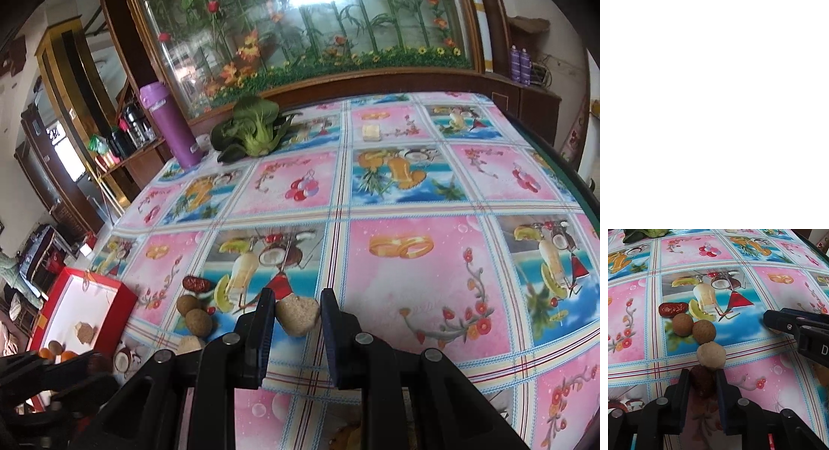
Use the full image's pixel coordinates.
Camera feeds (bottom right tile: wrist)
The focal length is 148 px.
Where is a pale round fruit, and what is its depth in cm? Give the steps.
Location: (711, 355)
Edge pixels: (696, 355), (726, 355)
Size in the image = 726 - 696 = 30 px
Physical size ≈ 2.5 cm
Distance from the camera = focal length * physical size / size in the image = 148 * 2.5 / 30 = 12.3 cm
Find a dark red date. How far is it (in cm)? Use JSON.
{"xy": [703, 383], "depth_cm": 11.3}
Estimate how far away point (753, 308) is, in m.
0.17
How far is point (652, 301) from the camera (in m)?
0.17
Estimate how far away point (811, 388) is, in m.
0.12
